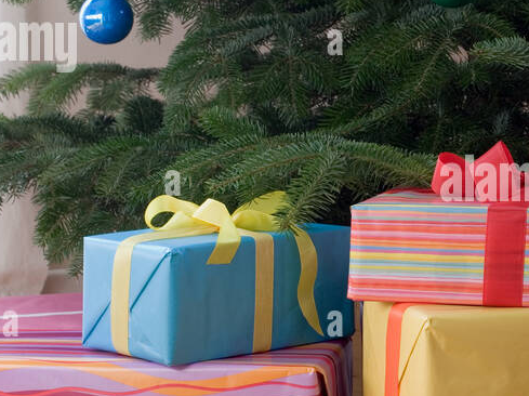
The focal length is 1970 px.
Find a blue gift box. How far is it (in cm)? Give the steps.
Location: (213, 292)
Opposite edges: (84, 298), (345, 287)
Span in pixels = sqrt((345 - 84)^2 + (298 - 287)^2) = 261 px
True span: about 25.8 cm
Depth = focal length * true span / span in pixels = 1970 * 25.8 / 261 = 194.7 cm
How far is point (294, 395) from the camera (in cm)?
189.7
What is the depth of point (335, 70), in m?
2.17
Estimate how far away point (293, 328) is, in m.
1.99
